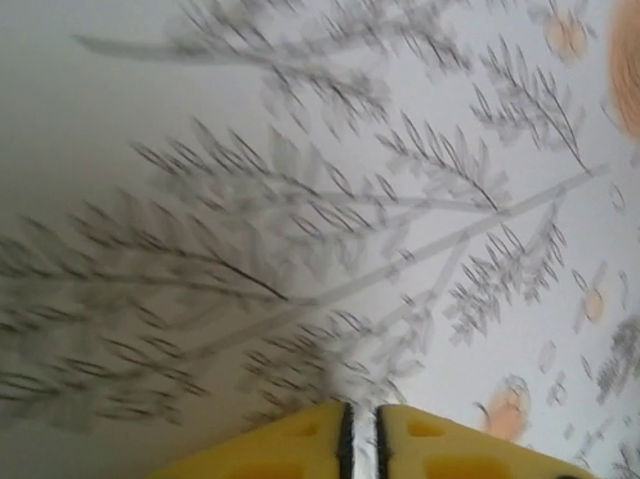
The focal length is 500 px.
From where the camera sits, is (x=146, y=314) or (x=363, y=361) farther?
(x=363, y=361)

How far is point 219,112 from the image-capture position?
3.19 inches

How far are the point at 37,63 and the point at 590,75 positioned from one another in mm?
134

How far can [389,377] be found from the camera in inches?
4.06

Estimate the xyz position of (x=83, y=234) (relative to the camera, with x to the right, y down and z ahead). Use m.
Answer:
(-0.033, -0.001, 0.072)

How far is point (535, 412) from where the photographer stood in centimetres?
13.1

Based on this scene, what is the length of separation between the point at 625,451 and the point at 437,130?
13.3 cm

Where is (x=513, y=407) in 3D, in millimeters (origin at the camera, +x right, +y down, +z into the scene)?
(50, 43, 126)

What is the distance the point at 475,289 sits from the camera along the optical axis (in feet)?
0.38

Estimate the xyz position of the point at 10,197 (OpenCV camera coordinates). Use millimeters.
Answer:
(-40, -5, 67)

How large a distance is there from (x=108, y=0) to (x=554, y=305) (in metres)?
0.12

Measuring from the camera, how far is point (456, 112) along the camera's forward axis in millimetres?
109

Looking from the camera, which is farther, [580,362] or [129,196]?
[580,362]

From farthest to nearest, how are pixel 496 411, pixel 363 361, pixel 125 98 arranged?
pixel 496 411 > pixel 363 361 > pixel 125 98

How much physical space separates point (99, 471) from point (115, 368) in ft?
0.05

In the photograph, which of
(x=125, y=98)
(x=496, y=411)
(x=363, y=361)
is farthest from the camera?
(x=496, y=411)

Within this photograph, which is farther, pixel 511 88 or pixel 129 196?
pixel 511 88

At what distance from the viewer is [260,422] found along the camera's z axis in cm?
8.8

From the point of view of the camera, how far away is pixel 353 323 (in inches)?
3.84

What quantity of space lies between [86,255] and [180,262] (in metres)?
0.01

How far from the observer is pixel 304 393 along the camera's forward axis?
0.09 m

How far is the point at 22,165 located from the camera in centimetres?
6.8

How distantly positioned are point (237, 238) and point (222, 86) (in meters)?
0.02
